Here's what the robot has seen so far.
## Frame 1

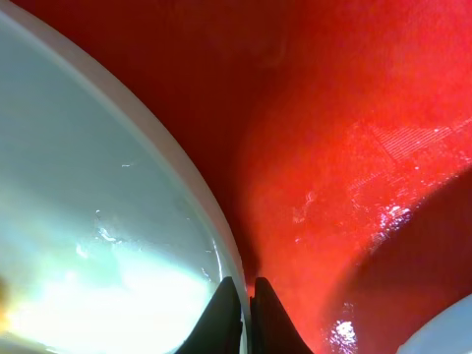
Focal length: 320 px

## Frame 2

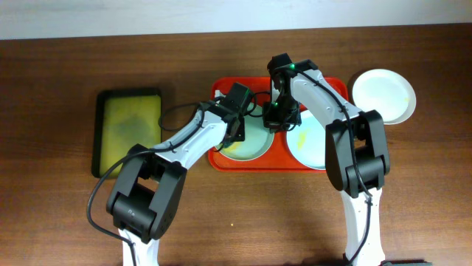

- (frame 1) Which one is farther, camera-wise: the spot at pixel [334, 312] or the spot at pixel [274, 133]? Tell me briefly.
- The spot at pixel [334, 312] is more distant.
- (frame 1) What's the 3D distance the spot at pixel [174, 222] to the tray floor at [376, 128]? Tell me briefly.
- Straight line: 60 mm.
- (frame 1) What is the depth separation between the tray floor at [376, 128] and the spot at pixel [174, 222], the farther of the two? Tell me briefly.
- It's 28 mm deeper.
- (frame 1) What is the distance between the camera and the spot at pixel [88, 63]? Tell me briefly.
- It's about 75 mm away.
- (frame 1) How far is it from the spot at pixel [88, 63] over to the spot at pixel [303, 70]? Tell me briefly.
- That's roughly 50 mm.
